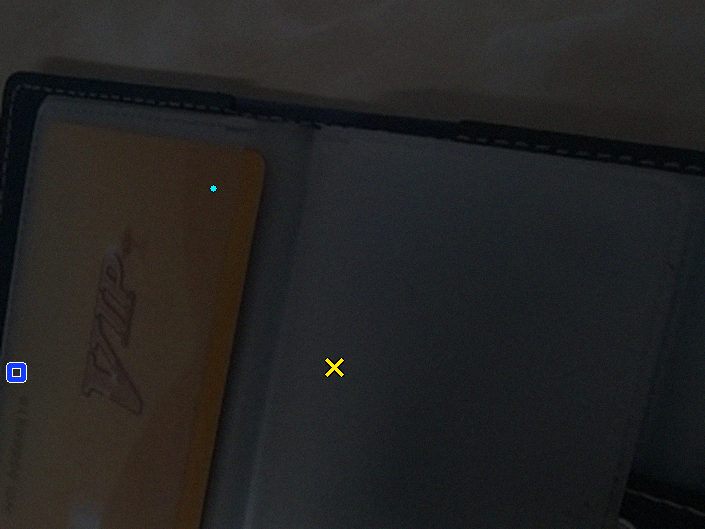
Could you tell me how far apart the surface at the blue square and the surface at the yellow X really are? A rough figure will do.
3 inches.
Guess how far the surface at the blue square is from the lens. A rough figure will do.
6 inches.
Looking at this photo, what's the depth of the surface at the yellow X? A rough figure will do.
5 inches.
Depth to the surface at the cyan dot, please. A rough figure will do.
5 inches.
